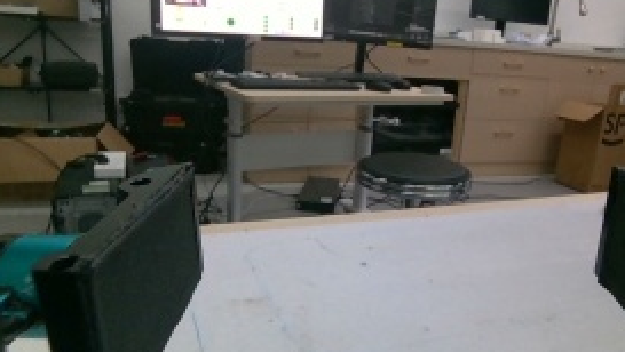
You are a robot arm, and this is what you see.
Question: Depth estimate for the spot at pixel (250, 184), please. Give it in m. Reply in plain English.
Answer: The distance between the lens and the spot at pixel (250, 184) is 2.79 meters.

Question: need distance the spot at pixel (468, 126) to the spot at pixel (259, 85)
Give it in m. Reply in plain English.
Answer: The distance separating the spot at pixel (468, 126) and the spot at pixel (259, 85) is roughly 1.76 meters.

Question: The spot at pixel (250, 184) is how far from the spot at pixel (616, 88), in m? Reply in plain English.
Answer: The distance from the spot at pixel (616, 88) to the spot at pixel (250, 184) is 2.16 meters.

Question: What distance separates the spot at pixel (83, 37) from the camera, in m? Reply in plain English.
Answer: The depth of the spot at pixel (83, 37) is 2.92 meters.

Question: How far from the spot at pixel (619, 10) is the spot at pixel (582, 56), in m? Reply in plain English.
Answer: The spot at pixel (619, 10) lies at a distance from the spot at pixel (582, 56) of about 0.92 meters.

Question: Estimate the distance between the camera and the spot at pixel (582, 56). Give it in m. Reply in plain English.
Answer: Relative to the camera, the spot at pixel (582, 56) sits at a depth of 3.04 meters.

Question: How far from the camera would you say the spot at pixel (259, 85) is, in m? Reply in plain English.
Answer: The spot at pixel (259, 85) sits 1.64 meters from the camera.

